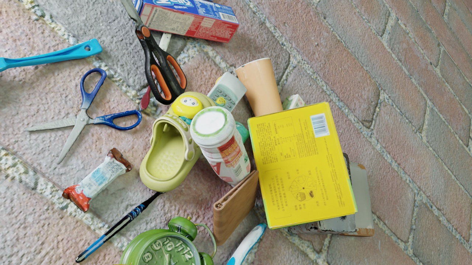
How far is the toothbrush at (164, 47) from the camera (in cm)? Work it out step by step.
Opposite edges: (167, 33), (141, 110)
Actual size across the view ≈ 15.0 cm
Size in pixels = √((167 - 141)² + (110 - 33)²) = 81 px
Focal length ≈ 340 px
Depth = focal length × actual size / size in pixels = 340 × 15.0 / 81 = 63.0 cm
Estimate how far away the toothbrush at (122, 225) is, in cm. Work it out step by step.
Opposite edges: (76, 262), (160, 191)
Actual size across the view ≈ 16.7 cm
Size in pixels = √((160 - 76)² + (262 - 191)²) = 110 px
Depth = focal length × actual size / size in pixels = 340 × 16.7 / 110 = 51.6 cm
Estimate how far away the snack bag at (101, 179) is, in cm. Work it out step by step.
Opposite edges: (72, 202), (122, 155)
Actual size across the view ≈ 10.1 cm
Size in pixels = √((122 - 72)² + (202 - 155)²) = 69 px
Depth = focal length × actual size / size in pixels = 340 × 10.1 / 69 = 49.8 cm
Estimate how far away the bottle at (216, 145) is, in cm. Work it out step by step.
Opposite edges: (201, 110), (245, 176)
Actual size across the view ≈ 13.5 cm
Size in pixels = √((245 - 201)² + (176 - 110)²) = 79 px
Depth = focal length × actual size / size in pixels = 340 × 13.5 / 79 = 58.1 cm
